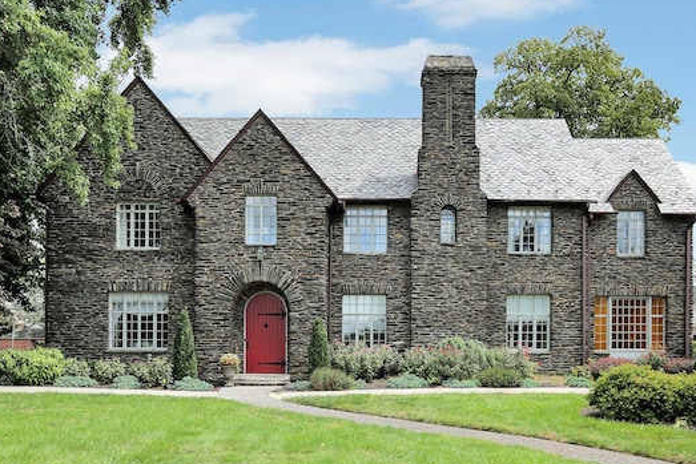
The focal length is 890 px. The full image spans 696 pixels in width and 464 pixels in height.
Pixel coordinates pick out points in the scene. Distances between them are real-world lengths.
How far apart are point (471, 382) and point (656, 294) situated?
844 cm

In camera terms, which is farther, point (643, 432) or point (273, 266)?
point (273, 266)

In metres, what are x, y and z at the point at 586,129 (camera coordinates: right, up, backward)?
(11.56, 4.97, -42.90)

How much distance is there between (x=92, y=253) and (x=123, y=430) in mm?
13967

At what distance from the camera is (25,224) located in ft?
101

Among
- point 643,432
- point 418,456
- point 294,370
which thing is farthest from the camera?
point 294,370

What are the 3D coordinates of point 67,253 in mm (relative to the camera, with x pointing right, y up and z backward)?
(-8645, -654, -27754)

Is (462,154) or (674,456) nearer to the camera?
(674,456)

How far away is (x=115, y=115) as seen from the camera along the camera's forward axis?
2251cm

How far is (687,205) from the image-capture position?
2854 centimetres

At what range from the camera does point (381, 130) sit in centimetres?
3114

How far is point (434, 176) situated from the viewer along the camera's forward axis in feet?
89.9

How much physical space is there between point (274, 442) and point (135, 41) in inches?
740

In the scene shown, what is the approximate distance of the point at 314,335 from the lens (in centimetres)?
2537

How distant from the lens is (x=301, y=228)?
26774 mm

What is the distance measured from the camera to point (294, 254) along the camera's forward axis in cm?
2669

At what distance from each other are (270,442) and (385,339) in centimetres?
1415

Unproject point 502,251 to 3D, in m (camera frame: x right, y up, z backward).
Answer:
(4.87, -0.63, -27.98)

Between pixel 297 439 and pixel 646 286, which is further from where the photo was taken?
pixel 646 286

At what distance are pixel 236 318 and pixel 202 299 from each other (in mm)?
1143

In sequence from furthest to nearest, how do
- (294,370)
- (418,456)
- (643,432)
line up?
(294,370) → (643,432) → (418,456)

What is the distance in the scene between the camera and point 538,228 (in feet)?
92.6

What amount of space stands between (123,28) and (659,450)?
72.4 feet
